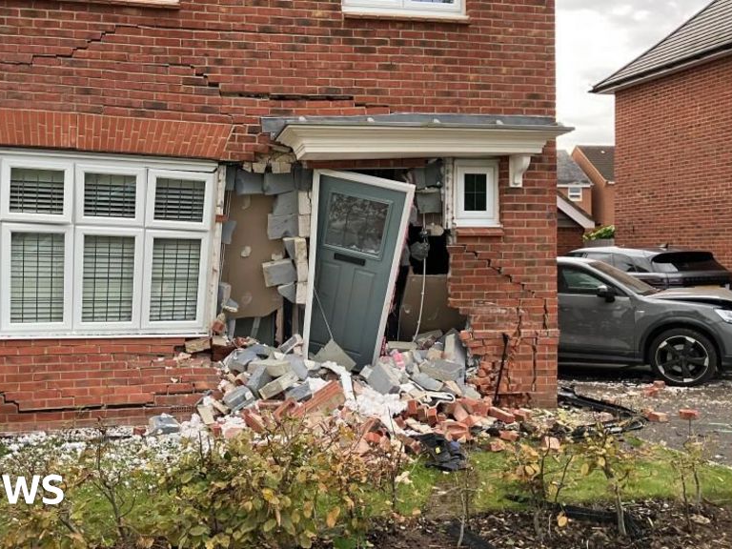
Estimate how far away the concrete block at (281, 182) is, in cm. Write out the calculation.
Edges: (263, 183), (295, 183)
True size ≈ 31.1 cm
Size in the image = 295 - 263 = 32 px
Focal length ≈ 730 px
Depth = focal length * true size / size in the image = 730 * 31.1 / 32 = 709.5 cm
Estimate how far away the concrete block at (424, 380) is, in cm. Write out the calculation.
Edges: (412, 375), (442, 390)
True size ≈ 31.7 cm
Size in the image = sqrt((442 - 412)^2 + (390 - 375)^2) = 34 px
Depth = focal length * true size / size in the image = 730 * 31.7 / 34 = 680.6 cm
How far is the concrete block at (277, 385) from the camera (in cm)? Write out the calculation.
Edges: (259, 395), (296, 376)
True size ≈ 36.5 cm
Size in the image = sqrt((296 - 259)^2 + (395 - 376)^2) = 42 px
Depth = focal length * true size / size in the image = 730 * 36.5 / 42 = 634.4 cm
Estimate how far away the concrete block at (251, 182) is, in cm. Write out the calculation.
Edges: (234, 182), (263, 182)
True size ≈ 27.5 cm
Size in the image = 263 - 234 = 29 px
Depth = focal length * true size / size in the image = 730 * 27.5 / 29 = 692.2 cm
